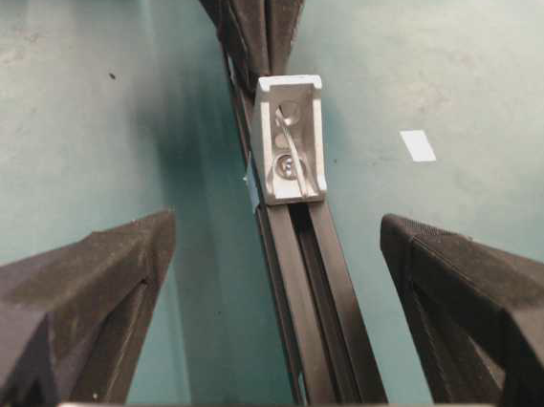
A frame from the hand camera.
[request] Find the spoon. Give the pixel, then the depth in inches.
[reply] not visible
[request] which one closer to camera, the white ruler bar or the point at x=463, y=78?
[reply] not found
